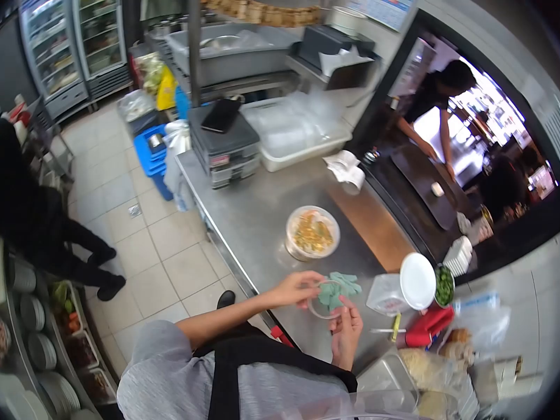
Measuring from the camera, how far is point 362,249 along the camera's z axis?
2.214 ft

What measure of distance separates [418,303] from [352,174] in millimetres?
513

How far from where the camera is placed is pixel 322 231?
0.581 metres

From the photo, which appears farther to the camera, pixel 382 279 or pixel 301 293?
pixel 382 279

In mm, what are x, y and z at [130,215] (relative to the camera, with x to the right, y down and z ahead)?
(-1139, 37, 1353)

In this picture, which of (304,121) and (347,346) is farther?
(304,121)

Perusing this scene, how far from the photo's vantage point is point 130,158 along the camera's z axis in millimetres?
1532

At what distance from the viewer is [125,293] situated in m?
1.059

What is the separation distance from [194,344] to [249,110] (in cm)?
71.2

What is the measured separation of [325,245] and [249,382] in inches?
16.92

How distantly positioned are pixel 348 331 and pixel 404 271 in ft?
0.771

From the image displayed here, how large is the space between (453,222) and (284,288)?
2.935ft

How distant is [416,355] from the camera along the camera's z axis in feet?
1.465

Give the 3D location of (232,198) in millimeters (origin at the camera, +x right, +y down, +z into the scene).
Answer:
(-154, -36, 683)

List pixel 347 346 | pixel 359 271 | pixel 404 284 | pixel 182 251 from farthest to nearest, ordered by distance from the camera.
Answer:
pixel 182 251 > pixel 359 271 > pixel 404 284 > pixel 347 346

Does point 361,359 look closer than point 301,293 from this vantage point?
No

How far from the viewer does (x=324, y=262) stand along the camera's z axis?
648mm

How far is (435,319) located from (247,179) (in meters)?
0.837

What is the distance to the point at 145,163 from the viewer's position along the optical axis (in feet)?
3.610

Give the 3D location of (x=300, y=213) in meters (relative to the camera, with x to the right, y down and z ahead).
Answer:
(0.055, 0.010, 0.593)

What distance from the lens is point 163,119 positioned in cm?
151.2

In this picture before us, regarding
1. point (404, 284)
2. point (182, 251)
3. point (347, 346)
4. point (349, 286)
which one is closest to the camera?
point (347, 346)

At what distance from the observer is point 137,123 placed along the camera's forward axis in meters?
1.182
